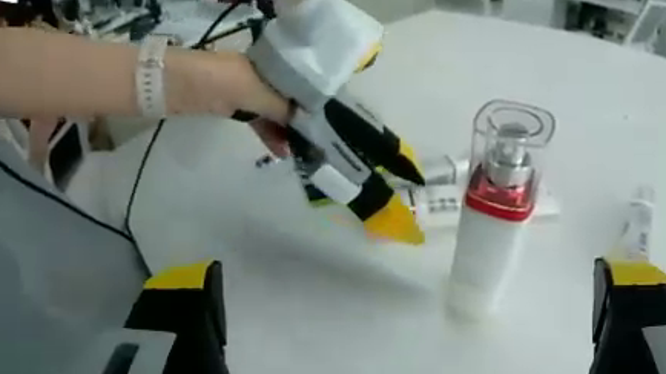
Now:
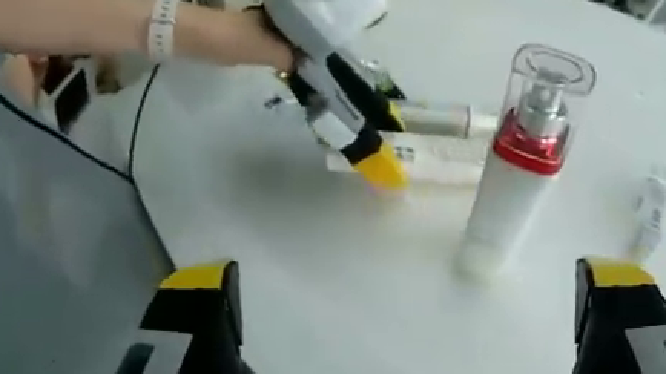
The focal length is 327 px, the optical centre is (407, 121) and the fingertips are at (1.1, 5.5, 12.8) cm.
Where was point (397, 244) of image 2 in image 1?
[390, 290]
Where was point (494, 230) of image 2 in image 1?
[478, 273]
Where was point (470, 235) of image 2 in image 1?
[456, 278]
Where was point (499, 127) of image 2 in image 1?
[469, 181]
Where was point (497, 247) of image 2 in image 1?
[484, 288]
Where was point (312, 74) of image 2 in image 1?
[306, 126]
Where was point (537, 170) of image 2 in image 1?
[509, 218]
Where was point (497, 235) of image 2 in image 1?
[482, 277]
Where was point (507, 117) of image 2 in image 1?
[475, 172]
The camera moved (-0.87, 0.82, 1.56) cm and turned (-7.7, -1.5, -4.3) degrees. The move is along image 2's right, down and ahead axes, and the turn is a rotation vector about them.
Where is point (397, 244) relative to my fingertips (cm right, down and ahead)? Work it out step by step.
Same point in image 1: (390, 290)
Lens distortion: too large to triangulate
Depth by eye ≈ 24.5 cm
Right of the camera ≈ -0.8 cm
Down from the camera ≈ 9.7 cm
From the fingertips = (right, down, depth) - fingertips = (-0.8, 9.7, 24.5) - (1.1, 5.5, 12.8) = (-1.9, 4.2, 11.7) cm
If I closed now, would that point be between the fingertips? no
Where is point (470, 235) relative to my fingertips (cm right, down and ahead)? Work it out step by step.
Same point in image 1: (456, 278)
Lens distortion: noticeable, but triangulation still works here
With the camera's turn undone = (456, 278) rotated by (7.7, 1.5, 4.3) degrees = (452, 231)
Parallax in x = 452 - 470 = -18 px
Pixels from centre = 452 - 407 = 45 px
Depth = (focal length * move right - pixels from centre * move ahead) / parallax = (327 * (-0.87) - 45 * 1.56) / (-18) = (-284.49 - 70.2) / (-18) = -354.69 / (-18) = 19.7 cm
Right of the camera ≈ 4.0 cm
Down from the camera ≈ 7.3 cm
From the fingertips = (right, down, depth) - fingertips = (4.0, 7.3, 19.7) - (1.1, 5.5, 12.8) = (2.9, 1.8, 6.9) cm
If I closed now, would that point be between the fingertips? no
